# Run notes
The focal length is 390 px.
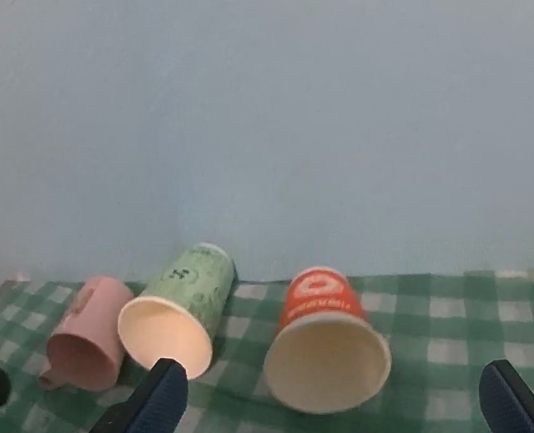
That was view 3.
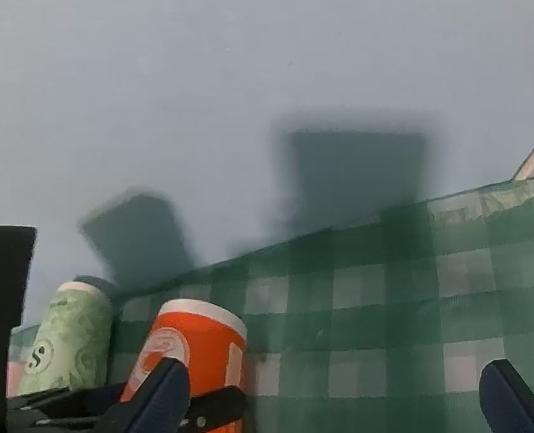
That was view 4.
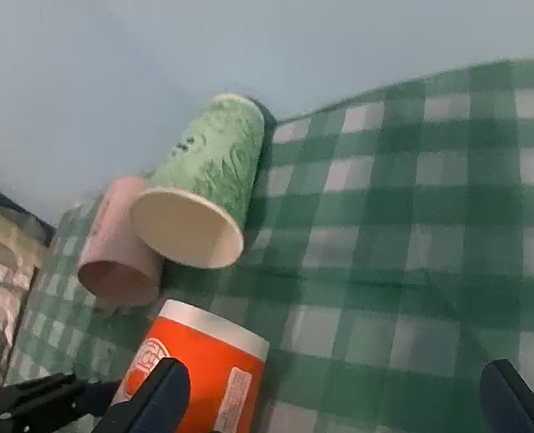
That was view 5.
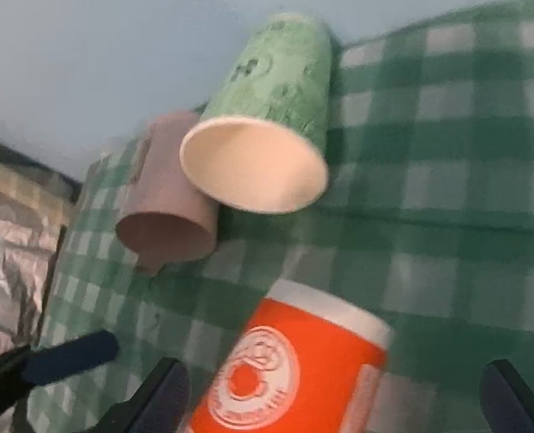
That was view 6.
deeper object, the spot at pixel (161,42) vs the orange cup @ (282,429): the spot at pixel (161,42)
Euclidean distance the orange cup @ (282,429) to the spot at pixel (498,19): 27.4 cm
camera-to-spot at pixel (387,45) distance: 26.4 cm
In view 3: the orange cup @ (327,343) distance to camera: 25.4 cm
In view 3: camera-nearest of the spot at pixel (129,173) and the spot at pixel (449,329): the spot at pixel (449,329)
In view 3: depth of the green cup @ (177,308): 29.0 cm
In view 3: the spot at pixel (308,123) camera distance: 34.7 cm
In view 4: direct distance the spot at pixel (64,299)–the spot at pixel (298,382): 21.3 cm
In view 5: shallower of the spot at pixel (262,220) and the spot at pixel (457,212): the spot at pixel (457,212)
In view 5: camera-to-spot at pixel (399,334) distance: 18.7 cm
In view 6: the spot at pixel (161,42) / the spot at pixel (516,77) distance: 29.2 cm
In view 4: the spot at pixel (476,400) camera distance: 16.7 cm
